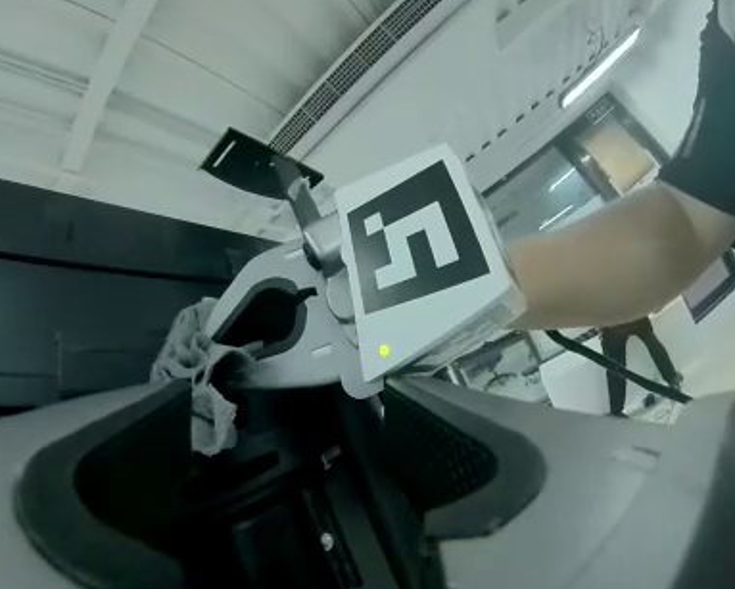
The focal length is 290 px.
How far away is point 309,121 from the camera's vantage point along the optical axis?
1.347 m

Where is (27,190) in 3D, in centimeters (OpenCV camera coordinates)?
(-37.4, -10.1, 17.0)

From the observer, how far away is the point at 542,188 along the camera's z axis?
343.4cm

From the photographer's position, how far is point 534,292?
0.537ft

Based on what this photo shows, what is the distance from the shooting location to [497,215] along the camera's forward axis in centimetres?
369.3

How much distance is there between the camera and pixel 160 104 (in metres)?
1.022

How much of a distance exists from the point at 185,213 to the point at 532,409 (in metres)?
2.360

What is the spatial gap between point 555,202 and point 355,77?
10.598 ft

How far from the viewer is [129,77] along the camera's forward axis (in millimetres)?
807

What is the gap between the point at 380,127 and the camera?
5.330 ft

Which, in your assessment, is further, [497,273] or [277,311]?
[277,311]

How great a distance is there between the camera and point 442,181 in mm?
114

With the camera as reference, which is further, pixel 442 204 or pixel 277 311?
pixel 277 311

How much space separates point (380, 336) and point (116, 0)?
1529 mm

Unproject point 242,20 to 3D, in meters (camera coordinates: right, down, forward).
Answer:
(-0.503, -1.249, 0.874)

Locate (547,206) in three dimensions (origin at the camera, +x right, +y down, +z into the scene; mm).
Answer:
(2301, -1003, 3420)

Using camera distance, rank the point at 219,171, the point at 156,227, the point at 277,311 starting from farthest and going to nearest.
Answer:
1. the point at 219,171
2. the point at 156,227
3. the point at 277,311

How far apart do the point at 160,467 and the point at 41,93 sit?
1744 millimetres

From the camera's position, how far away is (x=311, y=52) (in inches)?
47.87

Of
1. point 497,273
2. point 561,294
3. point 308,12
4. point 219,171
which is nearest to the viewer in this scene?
point 497,273

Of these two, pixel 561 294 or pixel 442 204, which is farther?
pixel 561 294

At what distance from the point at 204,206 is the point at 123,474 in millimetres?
2301

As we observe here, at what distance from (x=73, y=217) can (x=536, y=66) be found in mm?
3450
